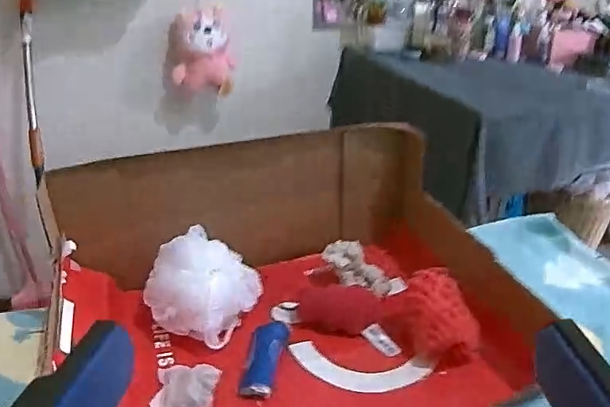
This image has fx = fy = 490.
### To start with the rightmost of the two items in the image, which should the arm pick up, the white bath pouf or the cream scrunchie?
the cream scrunchie

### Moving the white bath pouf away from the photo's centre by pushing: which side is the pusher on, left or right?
right

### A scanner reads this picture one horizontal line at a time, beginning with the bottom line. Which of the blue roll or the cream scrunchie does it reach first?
the blue roll

